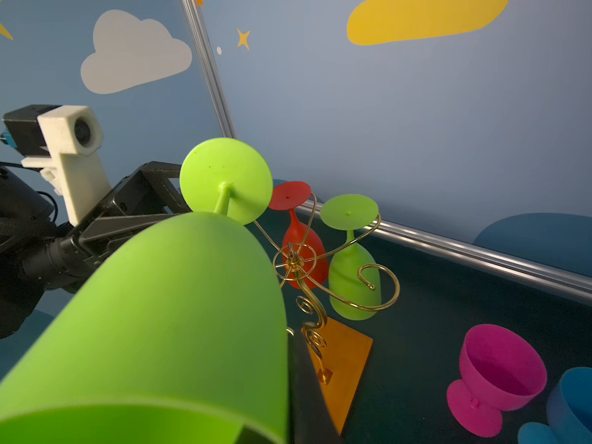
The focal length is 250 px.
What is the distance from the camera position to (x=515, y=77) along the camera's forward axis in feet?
1.343

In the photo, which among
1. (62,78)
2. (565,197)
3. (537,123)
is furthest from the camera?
(62,78)

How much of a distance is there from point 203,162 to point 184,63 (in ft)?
2.467

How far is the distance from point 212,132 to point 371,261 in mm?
722

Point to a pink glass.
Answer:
(497, 369)

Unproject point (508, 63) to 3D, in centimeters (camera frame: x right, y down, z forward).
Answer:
(34.0, -24.0, 40.3)

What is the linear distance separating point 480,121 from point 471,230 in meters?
0.243

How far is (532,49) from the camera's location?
1.248 ft

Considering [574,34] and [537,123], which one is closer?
[574,34]

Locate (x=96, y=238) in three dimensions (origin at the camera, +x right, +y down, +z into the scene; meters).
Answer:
(-0.147, 0.011, 0.176)

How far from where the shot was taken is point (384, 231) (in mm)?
697

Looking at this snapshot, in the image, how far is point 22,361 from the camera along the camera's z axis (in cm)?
5.3

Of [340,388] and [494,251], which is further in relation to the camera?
[494,251]

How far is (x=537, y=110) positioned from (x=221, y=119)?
811 millimetres

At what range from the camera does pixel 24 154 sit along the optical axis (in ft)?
0.566

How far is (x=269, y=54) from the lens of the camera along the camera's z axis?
0.628 m

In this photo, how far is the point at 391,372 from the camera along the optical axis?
51.2 centimetres

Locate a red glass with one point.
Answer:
[312,261]

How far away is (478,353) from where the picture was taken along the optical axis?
1.342ft
